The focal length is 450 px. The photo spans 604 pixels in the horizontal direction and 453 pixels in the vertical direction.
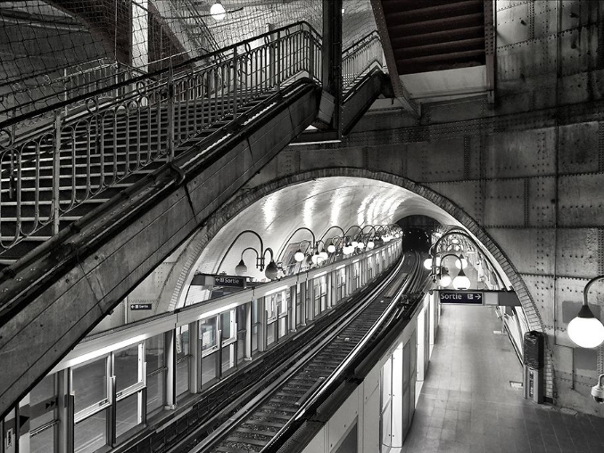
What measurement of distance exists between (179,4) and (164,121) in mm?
9605

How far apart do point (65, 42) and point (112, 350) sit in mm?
10693

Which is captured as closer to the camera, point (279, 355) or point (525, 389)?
point (525, 389)

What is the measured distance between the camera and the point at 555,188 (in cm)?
863

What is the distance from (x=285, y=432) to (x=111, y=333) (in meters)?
2.87

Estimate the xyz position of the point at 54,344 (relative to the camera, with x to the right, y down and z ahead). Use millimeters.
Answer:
(-1568, 750, 2853)

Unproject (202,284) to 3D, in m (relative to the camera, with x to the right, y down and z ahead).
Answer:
(-3.02, 1.75, 13.65)

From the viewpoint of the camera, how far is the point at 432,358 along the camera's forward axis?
51.0ft

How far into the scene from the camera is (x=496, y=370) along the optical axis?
1360cm

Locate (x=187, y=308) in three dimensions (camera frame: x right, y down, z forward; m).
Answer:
(-2.16, 1.56, 8.47)

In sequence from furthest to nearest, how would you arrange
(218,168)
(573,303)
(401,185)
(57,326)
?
(401,185)
(573,303)
(218,168)
(57,326)

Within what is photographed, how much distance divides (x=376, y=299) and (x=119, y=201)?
53.8 ft

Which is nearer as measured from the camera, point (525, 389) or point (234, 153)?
point (234, 153)

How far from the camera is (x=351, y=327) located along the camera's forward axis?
14.2 metres

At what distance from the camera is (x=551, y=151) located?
867 centimetres

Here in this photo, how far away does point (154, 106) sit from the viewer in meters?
8.86

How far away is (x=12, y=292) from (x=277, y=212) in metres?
12.8

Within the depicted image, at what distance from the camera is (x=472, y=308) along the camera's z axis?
25.8 metres

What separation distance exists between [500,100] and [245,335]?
8347 mm

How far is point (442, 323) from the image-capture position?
863 inches

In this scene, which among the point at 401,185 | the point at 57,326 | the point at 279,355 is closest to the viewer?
the point at 57,326

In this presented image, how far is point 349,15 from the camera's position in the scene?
1789 cm
